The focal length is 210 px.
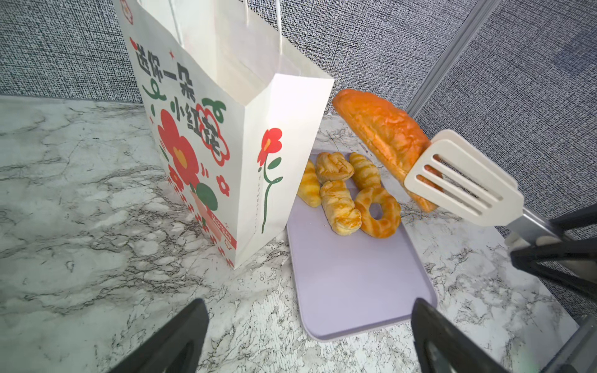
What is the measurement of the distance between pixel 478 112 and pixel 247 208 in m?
0.786

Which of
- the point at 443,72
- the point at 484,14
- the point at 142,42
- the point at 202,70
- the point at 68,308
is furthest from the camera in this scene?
the point at 443,72

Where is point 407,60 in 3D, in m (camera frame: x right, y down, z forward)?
(0.325, -0.401, 0.683)

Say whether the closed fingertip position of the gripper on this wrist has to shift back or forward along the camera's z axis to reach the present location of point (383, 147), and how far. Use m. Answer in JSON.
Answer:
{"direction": "forward", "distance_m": 0.102}

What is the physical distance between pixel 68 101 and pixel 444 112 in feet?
3.365

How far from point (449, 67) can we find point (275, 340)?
35.65 inches

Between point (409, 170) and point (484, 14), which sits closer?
point (409, 170)

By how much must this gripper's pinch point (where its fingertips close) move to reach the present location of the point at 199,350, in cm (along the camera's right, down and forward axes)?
(-4.6, 1.3, -0.5)

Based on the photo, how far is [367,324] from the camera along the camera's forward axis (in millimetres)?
334

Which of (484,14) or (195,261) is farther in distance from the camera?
(484,14)

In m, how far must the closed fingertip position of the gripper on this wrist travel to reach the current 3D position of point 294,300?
0.256

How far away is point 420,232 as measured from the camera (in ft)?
1.613

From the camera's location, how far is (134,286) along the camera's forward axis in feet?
0.910

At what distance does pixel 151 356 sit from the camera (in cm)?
6.3

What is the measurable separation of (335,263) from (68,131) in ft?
1.755

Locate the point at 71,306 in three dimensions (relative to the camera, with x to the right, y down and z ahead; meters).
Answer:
(-0.284, 0.129, 0.249)

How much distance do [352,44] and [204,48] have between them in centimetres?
46.0

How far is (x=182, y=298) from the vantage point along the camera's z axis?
0.285 m

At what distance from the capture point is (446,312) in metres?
0.390

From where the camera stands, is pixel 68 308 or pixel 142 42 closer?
pixel 142 42

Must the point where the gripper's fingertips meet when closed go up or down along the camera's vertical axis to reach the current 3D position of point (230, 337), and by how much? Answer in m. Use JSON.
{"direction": "down", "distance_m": 0.131}

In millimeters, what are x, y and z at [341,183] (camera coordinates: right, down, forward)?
(72, -14, 442)

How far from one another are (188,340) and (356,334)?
11.62 inches

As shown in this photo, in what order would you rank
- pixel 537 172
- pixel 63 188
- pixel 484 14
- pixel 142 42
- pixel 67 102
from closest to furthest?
pixel 142 42
pixel 63 188
pixel 67 102
pixel 537 172
pixel 484 14

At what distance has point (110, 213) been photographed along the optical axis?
320 millimetres

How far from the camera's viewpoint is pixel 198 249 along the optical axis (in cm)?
32.7

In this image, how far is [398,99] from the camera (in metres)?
0.792
